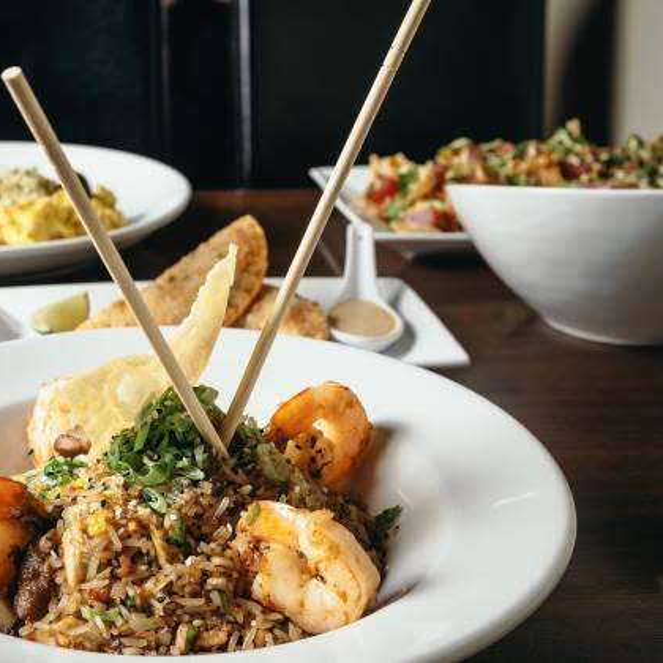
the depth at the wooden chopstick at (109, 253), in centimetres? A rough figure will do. 61
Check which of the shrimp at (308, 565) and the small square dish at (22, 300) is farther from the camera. small square dish
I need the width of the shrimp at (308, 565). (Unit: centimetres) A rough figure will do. 4
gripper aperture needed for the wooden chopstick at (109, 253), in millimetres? 6
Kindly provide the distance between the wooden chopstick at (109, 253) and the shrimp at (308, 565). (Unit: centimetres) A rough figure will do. 12
